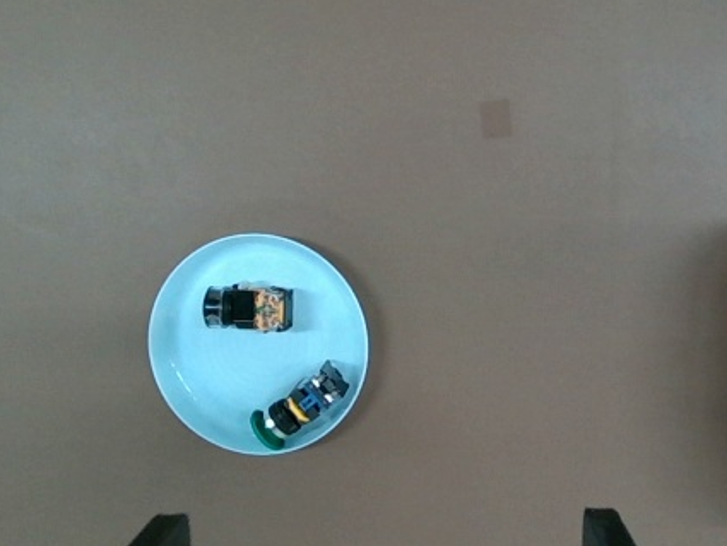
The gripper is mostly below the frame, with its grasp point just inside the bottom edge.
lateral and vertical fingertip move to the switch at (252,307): Left by 136 millimeters, up by 2 millimeters.
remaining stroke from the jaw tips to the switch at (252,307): 371 millimeters.
